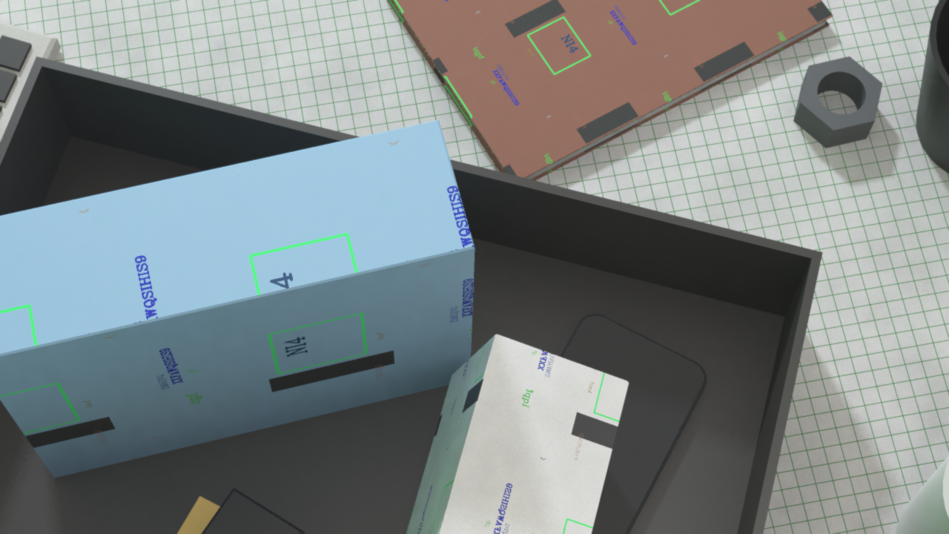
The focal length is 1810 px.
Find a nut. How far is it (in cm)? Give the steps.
Location: (845, 83)
Endpoints: (827, 147), (848, 56)
Size in pixels = √((848 - 827)² + (147 - 56)²) = 93 px
Actual size ≈ 4.8 cm
Depth = focal length × actual size / size in pixels = 1810 × 4.8 / 93 = 93.4 cm
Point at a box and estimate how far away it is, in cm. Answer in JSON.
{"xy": [234, 299], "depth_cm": 71.8}
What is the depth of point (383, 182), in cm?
73.9
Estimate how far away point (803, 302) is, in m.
0.815
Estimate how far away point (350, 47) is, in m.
0.949
